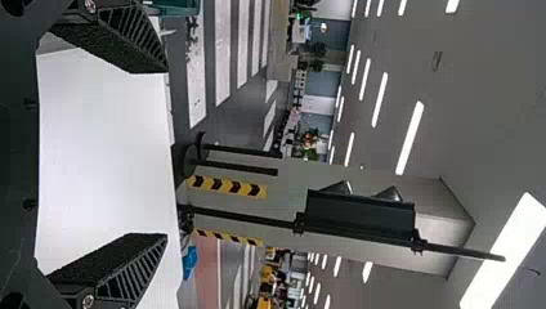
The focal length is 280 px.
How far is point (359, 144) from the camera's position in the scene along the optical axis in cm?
786.6

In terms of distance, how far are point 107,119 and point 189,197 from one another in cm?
249.4

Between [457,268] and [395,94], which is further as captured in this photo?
[395,94]

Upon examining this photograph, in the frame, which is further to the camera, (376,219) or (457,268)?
(457,268)

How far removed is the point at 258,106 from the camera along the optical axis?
6.034m

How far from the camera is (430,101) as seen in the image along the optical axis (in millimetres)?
3742

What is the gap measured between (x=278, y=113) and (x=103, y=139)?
32.505 feet

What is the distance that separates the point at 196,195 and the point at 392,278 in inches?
128.27

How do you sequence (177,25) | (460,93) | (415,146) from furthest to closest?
(415,146) > (460,93) > (177,25)

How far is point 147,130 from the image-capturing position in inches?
24.79

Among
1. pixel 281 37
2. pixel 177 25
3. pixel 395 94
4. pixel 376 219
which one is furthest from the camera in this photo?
pixel 281 37

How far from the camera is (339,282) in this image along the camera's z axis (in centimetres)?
769.9

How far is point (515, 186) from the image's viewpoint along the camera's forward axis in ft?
6.819

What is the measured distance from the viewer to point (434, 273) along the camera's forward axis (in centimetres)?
278.6

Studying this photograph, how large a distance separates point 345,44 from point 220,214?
1425.7 cm

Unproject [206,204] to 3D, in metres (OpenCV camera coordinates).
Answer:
(-0.683, 0.524, 2.871)

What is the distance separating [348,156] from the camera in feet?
30.097

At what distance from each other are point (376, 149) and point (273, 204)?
4.085 metres

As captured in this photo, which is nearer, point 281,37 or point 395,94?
point 395,94

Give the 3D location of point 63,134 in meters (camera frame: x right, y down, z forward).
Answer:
(-0.315, -0.028, 0.416)

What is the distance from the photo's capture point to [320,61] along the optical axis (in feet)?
47.643

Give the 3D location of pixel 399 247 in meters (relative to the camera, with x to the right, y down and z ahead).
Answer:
(1.251, 0.937, 2.743)

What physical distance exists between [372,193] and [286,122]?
905.6cm
